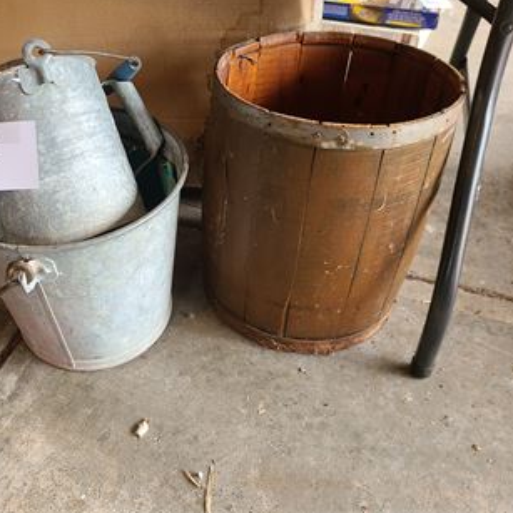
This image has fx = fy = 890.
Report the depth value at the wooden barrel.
About 120cm from the camera.
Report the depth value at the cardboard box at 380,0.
About 164cm from the camera.
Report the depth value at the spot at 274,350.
About 144cm from the camera.
